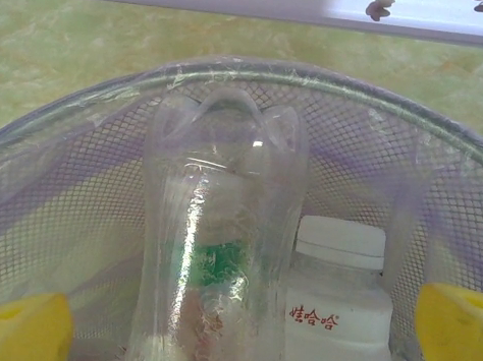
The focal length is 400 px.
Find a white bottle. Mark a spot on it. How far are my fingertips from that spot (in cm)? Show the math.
Where the fingertips would meet: at (242, 307), depth ≈ 9.3 cm
White bottle: at (337, 355), depth ≈ 16.3 cm
Forward = object depth - fingertip depth = 16.3 - 9.3 = 7.0 cm
Right of the fingertips ≈ 4.1 cm
Down from the fingertips ≈ 4.8 cm
Distance = √(forward² + right² + down²) = √(7.0² + 4.1² + 4.8²) = 9.4 cm
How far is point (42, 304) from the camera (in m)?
0.084
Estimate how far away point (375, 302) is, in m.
0.174
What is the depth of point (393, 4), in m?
0.521
